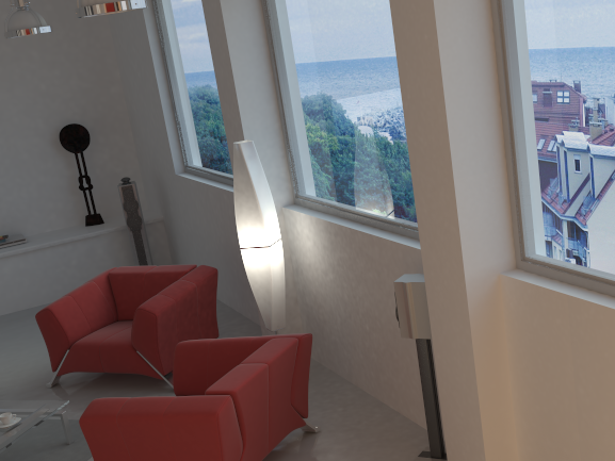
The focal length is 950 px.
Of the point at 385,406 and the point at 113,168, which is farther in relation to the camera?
the point at 113,168

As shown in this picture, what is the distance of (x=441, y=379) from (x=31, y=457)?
2960mm

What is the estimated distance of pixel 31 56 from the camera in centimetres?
1042

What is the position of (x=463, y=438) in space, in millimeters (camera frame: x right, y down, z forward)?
(825, 1102, 4924)

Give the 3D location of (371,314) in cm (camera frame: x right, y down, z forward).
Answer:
(42, 55, 612)

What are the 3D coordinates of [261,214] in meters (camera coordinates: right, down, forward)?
(-0.31, -0.11, 6.55)

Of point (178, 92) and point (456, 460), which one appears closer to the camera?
point (456, 460)

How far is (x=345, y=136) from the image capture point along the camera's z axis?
6.16 m

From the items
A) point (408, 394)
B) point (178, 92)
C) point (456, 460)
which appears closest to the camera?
point (456, 460)

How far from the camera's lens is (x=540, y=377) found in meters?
4.49

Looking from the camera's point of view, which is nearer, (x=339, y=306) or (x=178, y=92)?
(x=339, y=306)

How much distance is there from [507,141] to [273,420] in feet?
6.95

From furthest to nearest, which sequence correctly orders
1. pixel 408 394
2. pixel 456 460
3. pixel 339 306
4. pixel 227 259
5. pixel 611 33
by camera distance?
pixel 227 259, pixel 339 306, pixel 408 394, pixel 456 460, pixel 611 33

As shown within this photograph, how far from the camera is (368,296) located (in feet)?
20.0

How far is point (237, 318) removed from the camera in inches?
340

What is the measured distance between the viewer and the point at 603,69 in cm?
382

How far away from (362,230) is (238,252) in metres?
2.61

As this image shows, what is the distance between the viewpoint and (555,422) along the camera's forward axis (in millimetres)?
4454

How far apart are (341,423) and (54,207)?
5758 millimetres

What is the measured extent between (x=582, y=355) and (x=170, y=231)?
22.6 ft

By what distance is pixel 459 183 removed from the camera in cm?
445

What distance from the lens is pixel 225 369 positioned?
5.80 m

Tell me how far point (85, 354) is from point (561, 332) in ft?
13.8
